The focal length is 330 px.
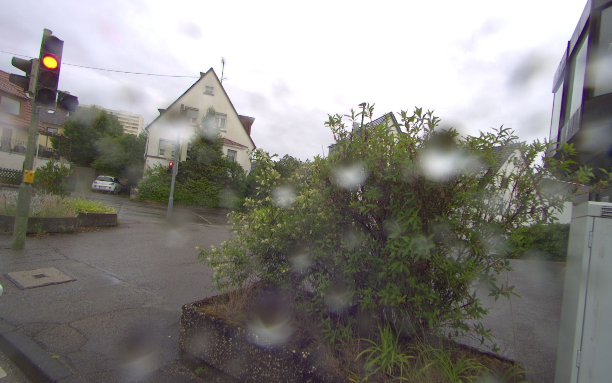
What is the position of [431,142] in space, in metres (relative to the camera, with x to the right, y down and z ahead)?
(0.81, -0.30, 2.12)

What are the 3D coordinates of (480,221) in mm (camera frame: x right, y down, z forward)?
(1184, 193, 2215)

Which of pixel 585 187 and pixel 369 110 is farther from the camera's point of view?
pixel 369 110

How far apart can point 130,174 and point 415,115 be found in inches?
1326

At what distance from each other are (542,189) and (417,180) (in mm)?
887

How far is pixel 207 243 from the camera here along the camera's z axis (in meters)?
8.16

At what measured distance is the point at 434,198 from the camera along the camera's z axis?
2.09m

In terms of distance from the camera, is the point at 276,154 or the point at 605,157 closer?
the point at 605,157

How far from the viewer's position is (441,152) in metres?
1.93

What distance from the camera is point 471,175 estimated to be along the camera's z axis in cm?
184

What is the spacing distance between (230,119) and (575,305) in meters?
26.3

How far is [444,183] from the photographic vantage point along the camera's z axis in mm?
1906

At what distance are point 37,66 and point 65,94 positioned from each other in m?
0.64

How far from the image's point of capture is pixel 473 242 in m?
2.29

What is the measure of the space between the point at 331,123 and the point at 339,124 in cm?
8

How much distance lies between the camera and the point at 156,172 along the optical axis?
2660 centimetres

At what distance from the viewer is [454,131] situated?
2470mm

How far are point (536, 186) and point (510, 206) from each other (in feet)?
0.85

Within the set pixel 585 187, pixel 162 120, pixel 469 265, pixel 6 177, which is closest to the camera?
pixel 585 187

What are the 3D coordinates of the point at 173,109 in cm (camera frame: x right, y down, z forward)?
(-1059, -628, 2700)

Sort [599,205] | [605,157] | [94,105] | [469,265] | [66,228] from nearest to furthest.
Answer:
[599,205] → [469,265] → [66,228] → [605,157] → [94,105]

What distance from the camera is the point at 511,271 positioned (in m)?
1.95

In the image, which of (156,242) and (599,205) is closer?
(599,205)
